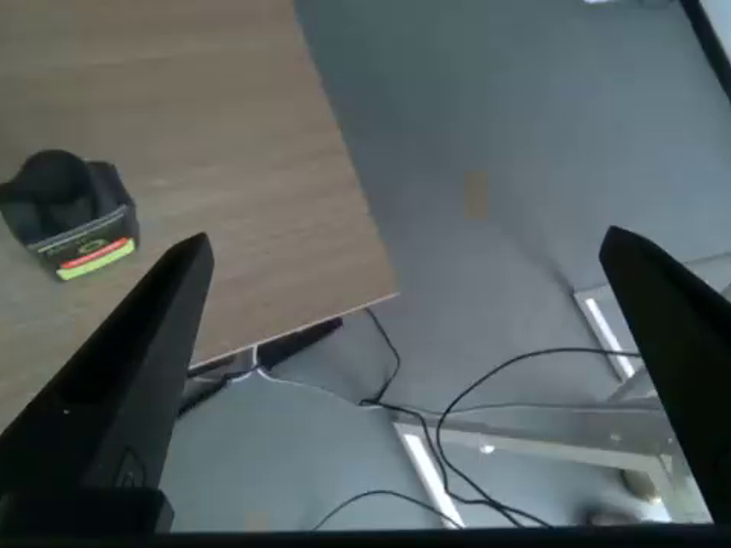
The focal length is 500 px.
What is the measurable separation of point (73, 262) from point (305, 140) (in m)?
0.212

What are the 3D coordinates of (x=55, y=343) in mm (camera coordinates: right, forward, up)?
(-211, 336, -47)

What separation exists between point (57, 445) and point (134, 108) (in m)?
0.374

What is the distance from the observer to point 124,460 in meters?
0.077

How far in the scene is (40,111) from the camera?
0.354 m

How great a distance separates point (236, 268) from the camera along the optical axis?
396 mm

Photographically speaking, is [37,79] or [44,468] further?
[37,79]

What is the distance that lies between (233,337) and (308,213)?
0.122 m

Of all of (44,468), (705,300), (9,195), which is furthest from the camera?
(9,195)

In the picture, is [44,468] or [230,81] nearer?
[44,468]

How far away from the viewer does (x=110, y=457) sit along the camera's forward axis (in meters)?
0.073

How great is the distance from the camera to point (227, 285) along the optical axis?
1.283 feet

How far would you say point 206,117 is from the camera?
1.330 feet

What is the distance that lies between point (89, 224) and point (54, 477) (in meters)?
0.248

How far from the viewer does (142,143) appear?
38.1 cm

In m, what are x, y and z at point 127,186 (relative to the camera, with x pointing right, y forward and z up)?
(-0.179, 0.372, 0.066)

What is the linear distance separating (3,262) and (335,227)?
0.802 ft

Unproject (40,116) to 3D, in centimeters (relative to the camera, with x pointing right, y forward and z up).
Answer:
(-23.3, 35.4, 11.3)

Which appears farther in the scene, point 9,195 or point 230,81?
point 230,81

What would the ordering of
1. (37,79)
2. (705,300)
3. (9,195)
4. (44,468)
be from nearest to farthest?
(44,468) < (705,300) < (9,195) < (37,79)

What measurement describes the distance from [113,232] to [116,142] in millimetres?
104

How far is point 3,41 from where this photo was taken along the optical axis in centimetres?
35.2

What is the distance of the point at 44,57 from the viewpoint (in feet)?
1.184
